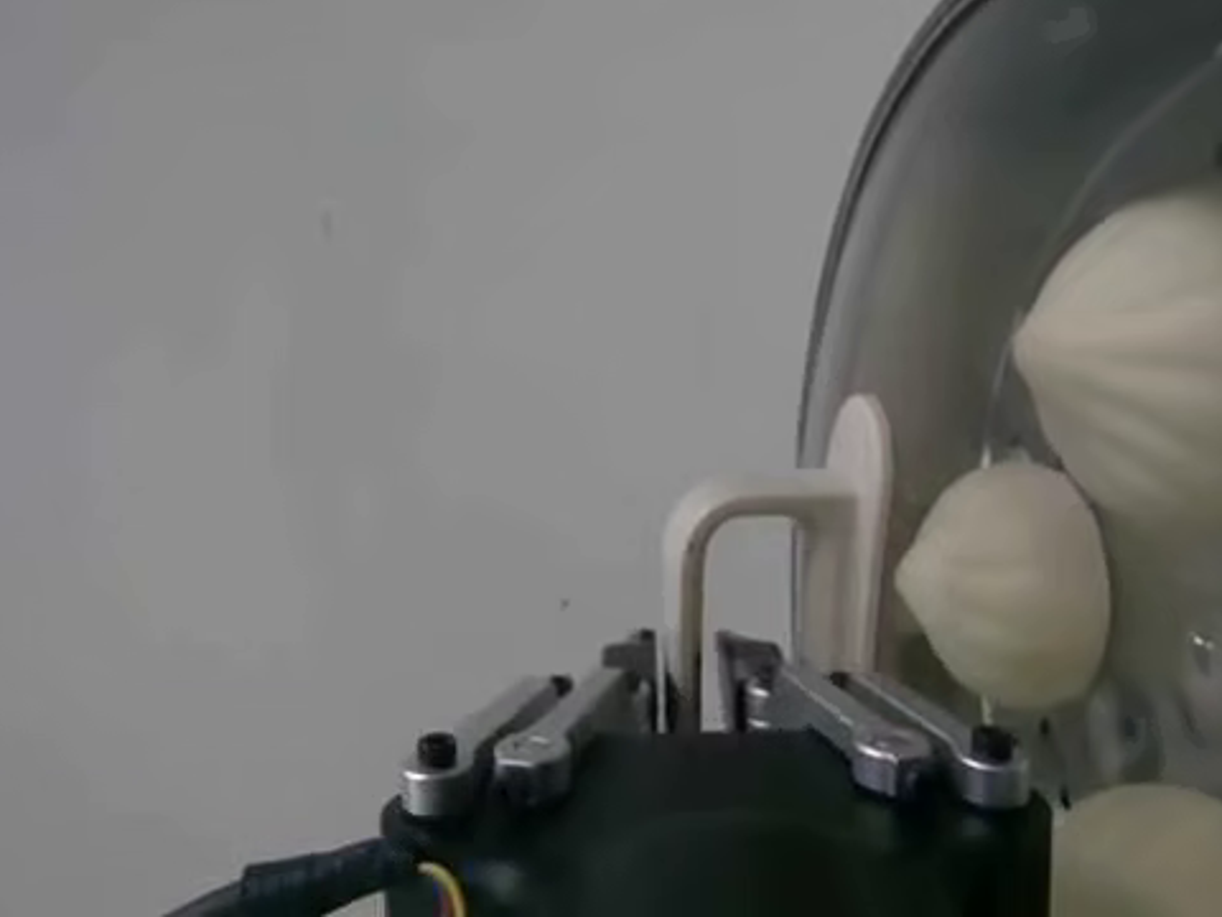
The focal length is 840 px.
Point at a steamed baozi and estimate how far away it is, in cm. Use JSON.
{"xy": [1200, 340], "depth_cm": 15.9}
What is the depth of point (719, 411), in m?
0.501
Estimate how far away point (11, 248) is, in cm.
47.9
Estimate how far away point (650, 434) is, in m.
0.501
